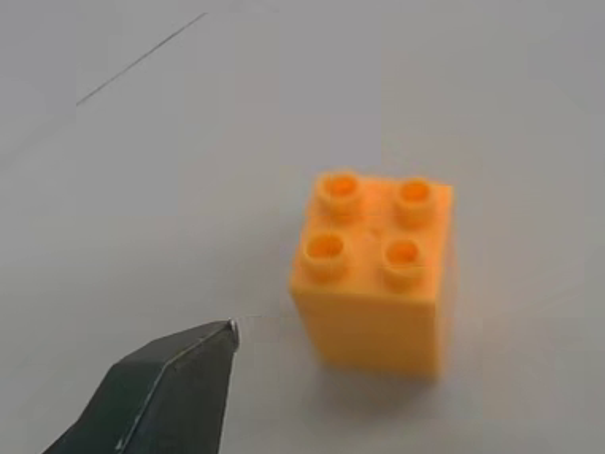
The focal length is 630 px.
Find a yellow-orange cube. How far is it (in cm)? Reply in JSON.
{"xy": [372, 272], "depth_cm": 12.1}
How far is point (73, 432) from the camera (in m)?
0.063
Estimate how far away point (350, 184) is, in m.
0.129
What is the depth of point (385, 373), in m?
0.144
